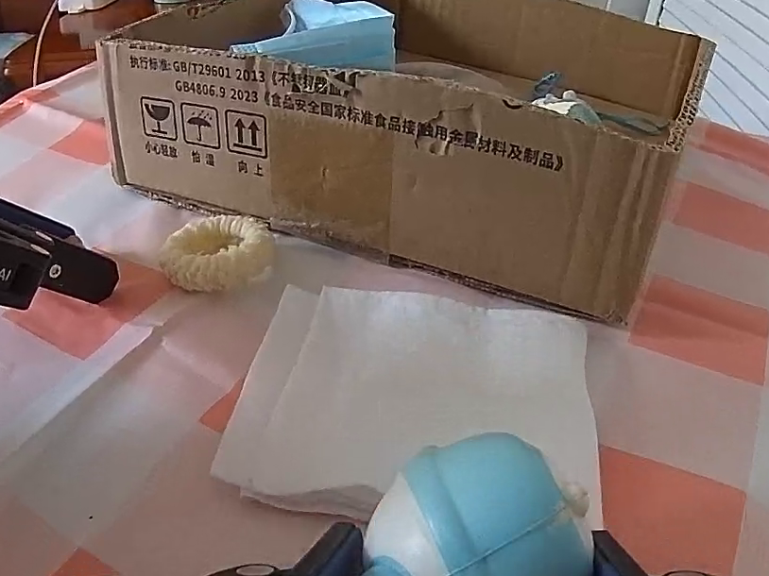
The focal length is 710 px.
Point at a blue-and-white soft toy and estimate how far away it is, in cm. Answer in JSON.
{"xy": [478, 548], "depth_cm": 11.1}
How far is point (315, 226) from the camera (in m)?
0.28
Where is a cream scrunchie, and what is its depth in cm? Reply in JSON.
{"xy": [215, 253], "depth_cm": 27.4}
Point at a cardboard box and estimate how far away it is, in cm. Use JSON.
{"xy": [473, 185], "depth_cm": 24.8}
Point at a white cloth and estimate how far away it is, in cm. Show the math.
Pixel: (357, 381)
Edge pixels: (240, 397), (593, 417)
Span in the image = √((593 - 240)² + (417 - 397)²) = 354 px
Actual span ≈ 11.5 cm
Distance = focal length · actual span / span in the image = 710 · 11.5 / 354 = 23.1 cm
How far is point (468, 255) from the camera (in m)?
0.27
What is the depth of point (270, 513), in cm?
19.0
